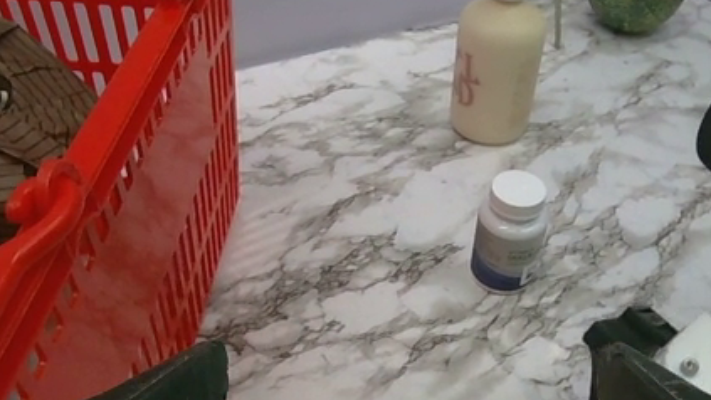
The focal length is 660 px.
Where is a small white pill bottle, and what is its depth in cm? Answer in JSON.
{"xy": [513, 219], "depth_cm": 45.4}
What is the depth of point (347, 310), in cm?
48.7
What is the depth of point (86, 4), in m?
0.439
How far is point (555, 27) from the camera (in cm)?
75.7
